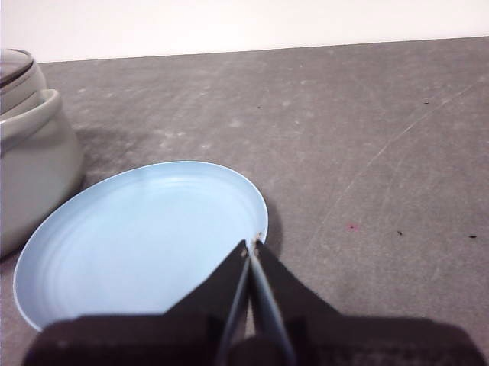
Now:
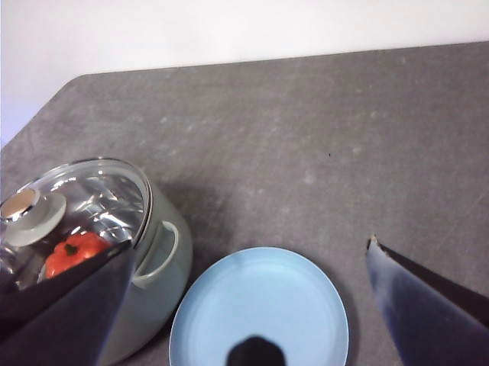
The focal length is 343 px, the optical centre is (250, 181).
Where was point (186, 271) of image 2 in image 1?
[67, 183]
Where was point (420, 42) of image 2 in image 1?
[346, 42]
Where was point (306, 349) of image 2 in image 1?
[213, 257]
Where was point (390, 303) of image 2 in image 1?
on the gripper
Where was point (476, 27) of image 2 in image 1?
[394, 27]
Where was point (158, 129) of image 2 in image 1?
[73, 96]
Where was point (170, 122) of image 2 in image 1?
[88, 91]
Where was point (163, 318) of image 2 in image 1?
[19, 224]
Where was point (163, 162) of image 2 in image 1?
[71, 117]
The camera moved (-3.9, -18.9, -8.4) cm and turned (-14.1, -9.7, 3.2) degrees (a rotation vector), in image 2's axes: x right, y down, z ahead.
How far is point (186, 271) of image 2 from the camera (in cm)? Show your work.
Match in image 1: (67, 183)
Lens distortion: small
With the camera's turn undone = (67, 183) rotated by (14.1, 9.7, -3.2) degrees = (131, 108)
Disparity in y = 108 - 271 = -163 px
Pixels from centre = 108 - 181 = -73 px
Depth = (focal length * move down - pixels from centre * move ahead) / disparity = (343 * (-18.9) - (-73) * (-8.4)) / (-163) = (-6482.7 - 613.2) / (-163) = -7095.9 / (-163) = 43.5 cm
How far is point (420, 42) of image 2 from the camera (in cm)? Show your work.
Match in image 1: (346, 42)
Lens distortion: small
With the camera's turn undone = (346, 42) rotated by (14.1, 9.7, -3.2) degrees = (421, -94)
Disparity in y = -94 - 42 = -136 px
Pixels from centre = -94 - 181 = -275 px
Depth = (focal length * move down - pixels from centre * move ahead) / disparity = (343 * (-18.9) - (-275) * (-8.4)) / (-136) = (-6482.7 - 2310) / (-136) = -8792.7 / (-136) = 64.7 cm
